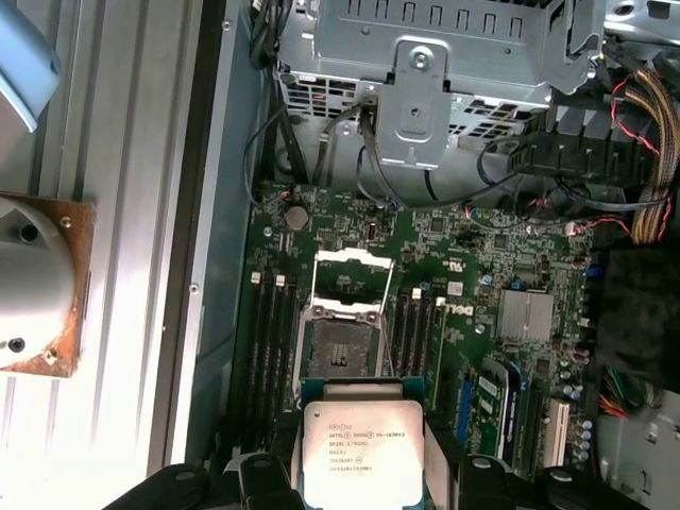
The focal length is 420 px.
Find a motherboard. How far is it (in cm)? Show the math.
Position in the image: (461, 300)
Opposite edges: (239, 315), (586, 347)
Span in the image = sqrt((586 - 239)^2 + (347 - 315)^2) = 348 px
True span: about 30.7 cm
Distance = focal length * true span / span in the image = 420 * 30.7 / 348 = 37.1 cm
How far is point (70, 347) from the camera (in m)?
0.374
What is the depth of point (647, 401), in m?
0.310
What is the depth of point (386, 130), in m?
0.288
